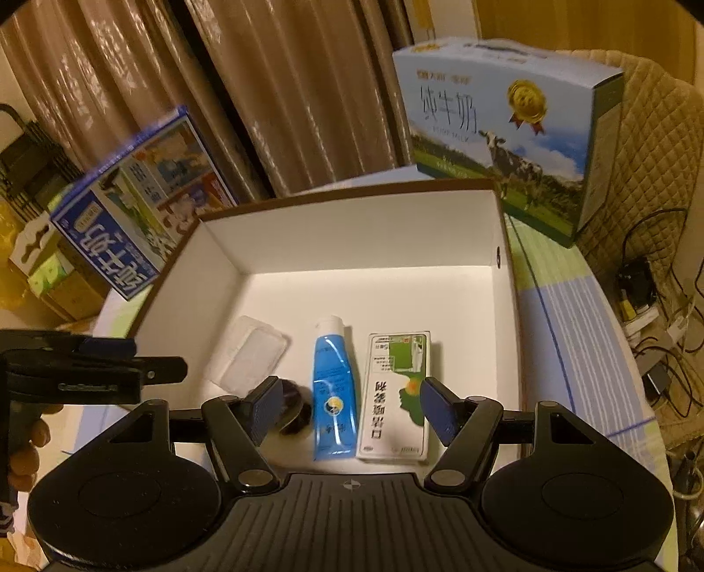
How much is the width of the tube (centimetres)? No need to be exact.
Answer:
4
